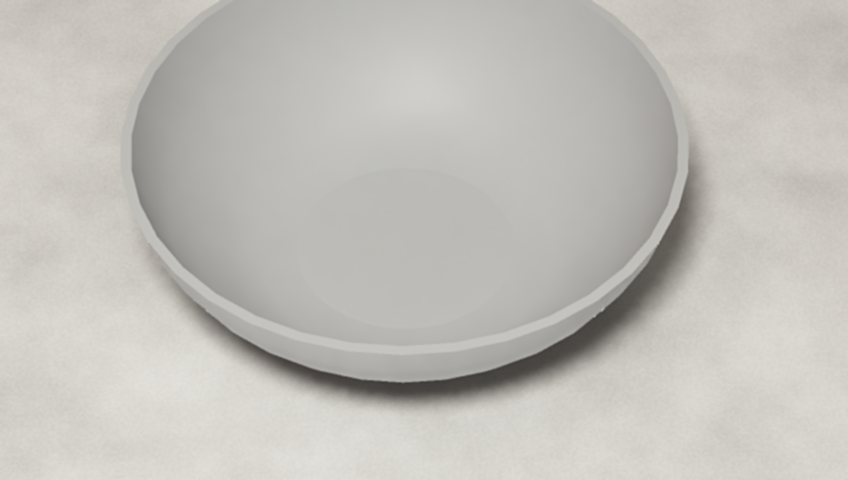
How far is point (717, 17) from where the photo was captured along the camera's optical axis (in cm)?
79.4

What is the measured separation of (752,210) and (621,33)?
7.0 cm

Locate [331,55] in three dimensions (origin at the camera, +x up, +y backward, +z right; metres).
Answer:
(0.057, -0.746, -0.029)

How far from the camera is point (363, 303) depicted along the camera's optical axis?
704 millimetres

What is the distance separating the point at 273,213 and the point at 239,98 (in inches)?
1.47

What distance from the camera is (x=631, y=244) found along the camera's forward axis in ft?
2.257

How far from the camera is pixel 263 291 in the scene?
703mm

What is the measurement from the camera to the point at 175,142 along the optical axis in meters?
0.712

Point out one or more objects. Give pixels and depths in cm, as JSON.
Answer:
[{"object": "bowl", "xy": [404, 175], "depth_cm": 73.9}]

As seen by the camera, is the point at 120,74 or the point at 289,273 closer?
the point at 289,273

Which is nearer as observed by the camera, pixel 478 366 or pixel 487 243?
pixel 478 366

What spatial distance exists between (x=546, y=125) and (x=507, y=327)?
0.246 feet

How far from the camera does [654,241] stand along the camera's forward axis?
25.90 inches

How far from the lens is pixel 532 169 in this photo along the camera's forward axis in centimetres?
73.5

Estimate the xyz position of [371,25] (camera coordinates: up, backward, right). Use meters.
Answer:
(0.067, -0.747, -0.016)

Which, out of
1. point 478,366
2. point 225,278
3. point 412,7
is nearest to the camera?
point 478,366

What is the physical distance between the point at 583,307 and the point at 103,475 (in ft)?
0.466

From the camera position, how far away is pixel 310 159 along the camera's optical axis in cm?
74.1
